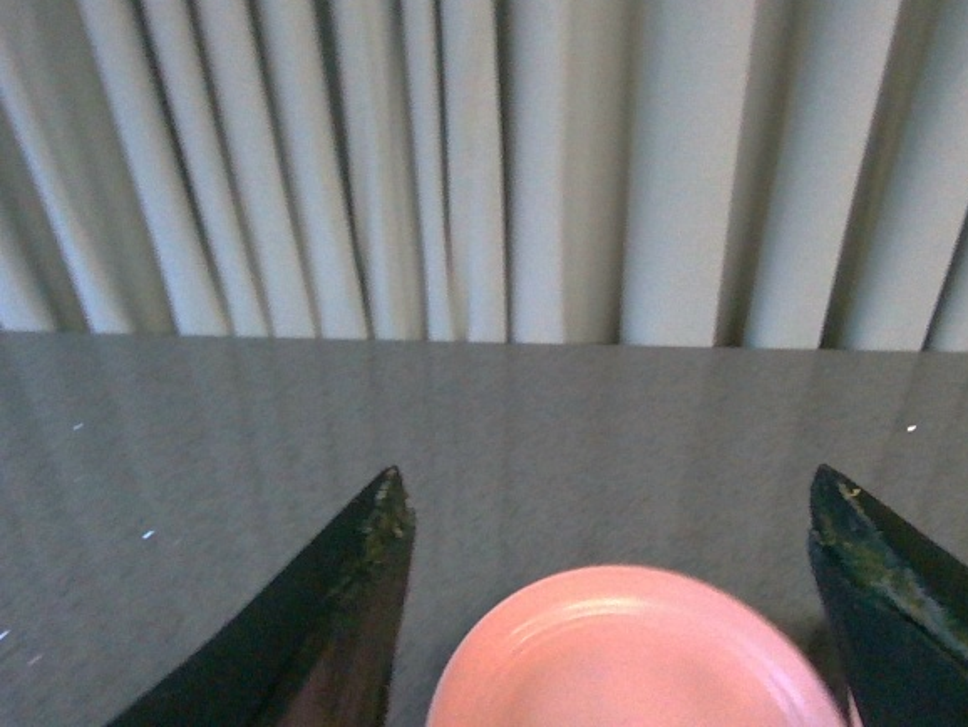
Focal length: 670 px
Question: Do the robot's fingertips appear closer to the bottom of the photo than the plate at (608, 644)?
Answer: No.

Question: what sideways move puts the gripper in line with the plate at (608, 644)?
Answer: For the plate at (608, 644): 3.1 cm right.

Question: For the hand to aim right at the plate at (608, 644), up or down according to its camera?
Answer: Move down in the image.

